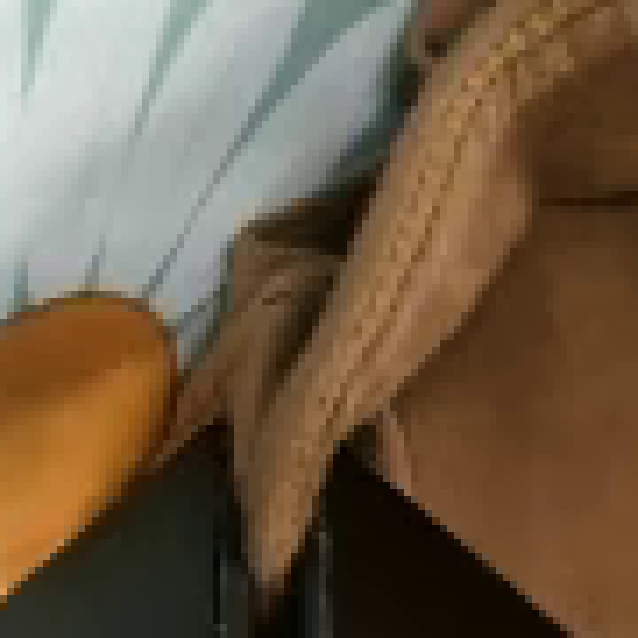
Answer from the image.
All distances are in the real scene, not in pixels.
the spot at column 272, row 95 → the spot at column 584, row 251 length: 3.6 centimetres
camera depth of the spot at column 88, row 287: 16.4 centimetres
line length the spot at column 31, row 287 to the spot at column 67, row 336: 0.7 centimetres
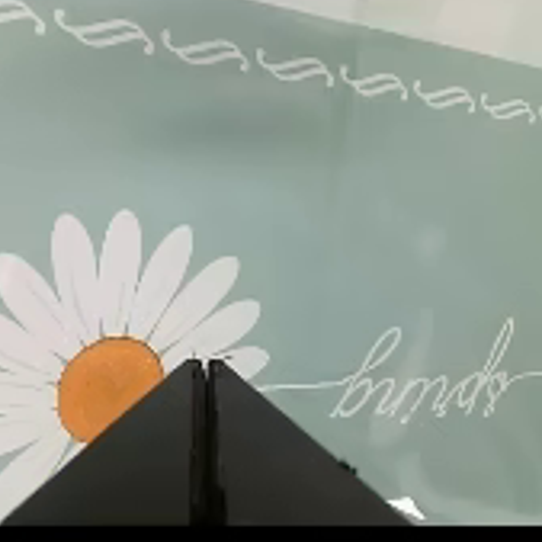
the spot at column 450, row 418 → the spot at column 216, row 177 length: 15.6 centimetres
camera depth of the spot at column 216, row 177: 25.8 centimetres
line length the spot at column 24, row 367 to the spot at column 479, row 129: 19.9 centimetres
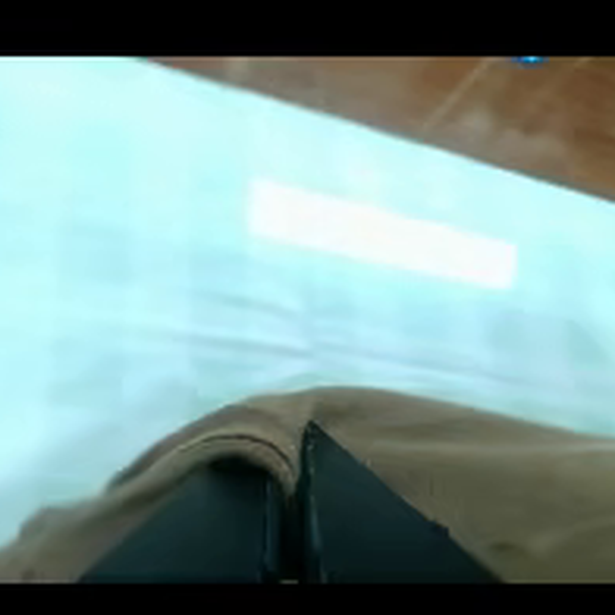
the spot at column 98, row 199 → the spot at column 64, row 158 length: 3.2 centimetres
camera depth of the spot at column 516, row 305: 58.1 centimetres
line length the spot at column 80, row 271 to the spot at column 516, row 305: 32.8 centimetres
